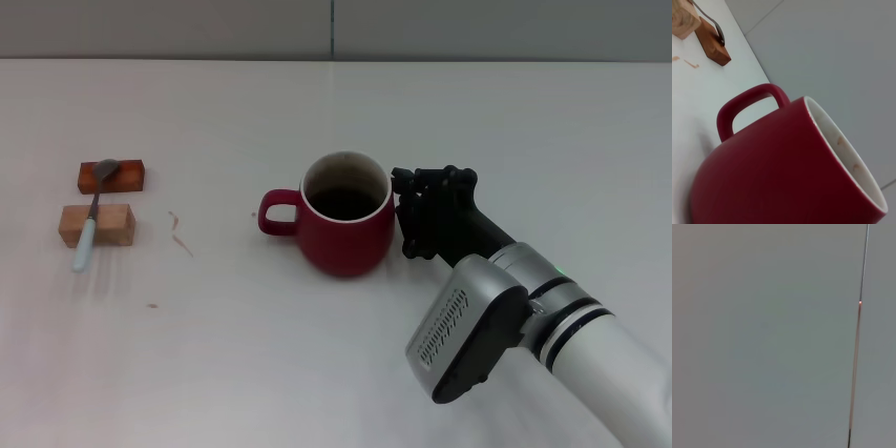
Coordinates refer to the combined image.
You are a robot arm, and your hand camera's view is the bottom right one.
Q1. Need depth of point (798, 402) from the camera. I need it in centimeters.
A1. 39 cm from the camera.

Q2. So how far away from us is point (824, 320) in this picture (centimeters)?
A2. It's 41 cm away.

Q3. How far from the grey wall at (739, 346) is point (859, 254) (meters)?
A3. About 0.19 m apart.

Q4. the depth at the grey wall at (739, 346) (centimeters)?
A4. 41 cm from the camera.

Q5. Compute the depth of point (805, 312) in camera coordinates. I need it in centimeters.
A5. Looks like 41 cm.

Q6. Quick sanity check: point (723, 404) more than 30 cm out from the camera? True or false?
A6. True.

